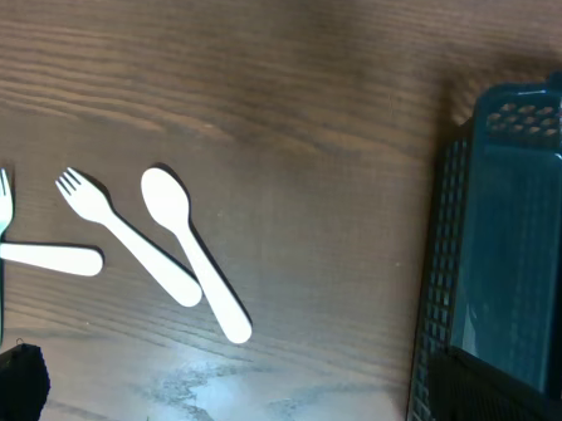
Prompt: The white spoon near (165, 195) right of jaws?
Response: no

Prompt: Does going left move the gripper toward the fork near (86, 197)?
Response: yes

